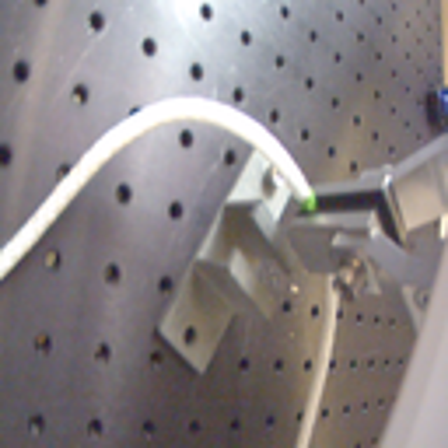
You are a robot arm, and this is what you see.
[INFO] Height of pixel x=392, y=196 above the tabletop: 0.083 meters
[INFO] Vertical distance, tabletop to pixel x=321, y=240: 0.061 meters
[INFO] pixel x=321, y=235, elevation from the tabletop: 0.062 meters
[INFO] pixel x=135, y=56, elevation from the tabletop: 0.000 meters
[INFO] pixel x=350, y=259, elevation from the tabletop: 0.076 meters
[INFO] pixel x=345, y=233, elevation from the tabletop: 0.073 meters
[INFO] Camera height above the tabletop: 0.142 meters
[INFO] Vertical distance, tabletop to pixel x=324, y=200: 0.055 meters
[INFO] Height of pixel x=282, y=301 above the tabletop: 0.000 meters
